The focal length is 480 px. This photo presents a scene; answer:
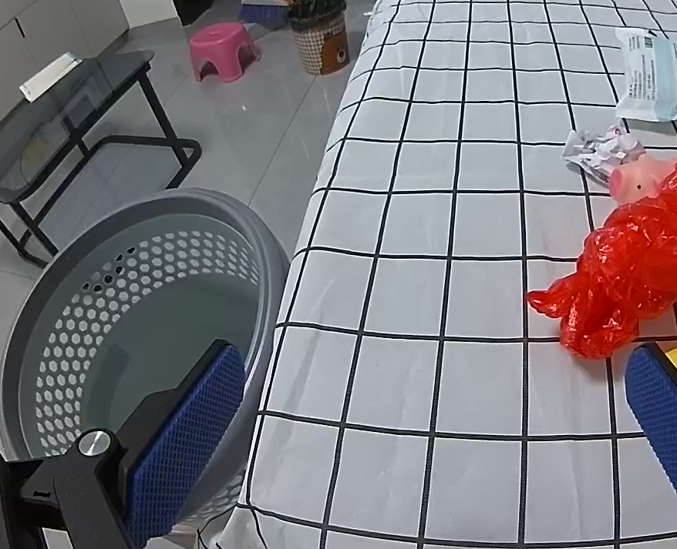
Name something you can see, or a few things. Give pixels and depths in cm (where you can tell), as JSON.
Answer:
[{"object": "glass side table", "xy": [67, 121]}, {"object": "pink stool", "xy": [221, 48], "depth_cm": 184.8}, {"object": "mask packet", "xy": [657, 75], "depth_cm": 25.3}, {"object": "small pig toy", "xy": [638, 180], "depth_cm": 20.5}, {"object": "grey laundry basket", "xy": [129, 306], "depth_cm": 43.3}, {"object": "small bin", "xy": [319, 32], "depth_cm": 165.6}]

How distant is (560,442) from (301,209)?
1254 mm

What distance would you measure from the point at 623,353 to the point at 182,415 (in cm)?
18.6

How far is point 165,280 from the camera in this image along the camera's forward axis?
1.429 ft

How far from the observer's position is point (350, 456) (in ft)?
0.639

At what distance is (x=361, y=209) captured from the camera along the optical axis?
0.903ft

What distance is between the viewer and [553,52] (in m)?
0.333

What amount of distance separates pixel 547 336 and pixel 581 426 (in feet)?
0.153

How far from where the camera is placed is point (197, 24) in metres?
2.552

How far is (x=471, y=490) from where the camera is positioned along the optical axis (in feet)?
0.569

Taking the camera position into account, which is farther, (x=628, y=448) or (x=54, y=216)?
(x=54, y=216)

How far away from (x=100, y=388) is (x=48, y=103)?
4.596 feet

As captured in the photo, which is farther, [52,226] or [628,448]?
[52,226]

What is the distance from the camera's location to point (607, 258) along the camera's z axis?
6.86 inches

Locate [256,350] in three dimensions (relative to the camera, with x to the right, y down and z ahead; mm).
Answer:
(-45, 42, 254)

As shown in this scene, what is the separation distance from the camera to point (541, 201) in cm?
24.8

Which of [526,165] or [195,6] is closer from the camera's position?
[526,165]

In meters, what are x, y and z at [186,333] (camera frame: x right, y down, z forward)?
(-0.156, 0.062, 0.464)
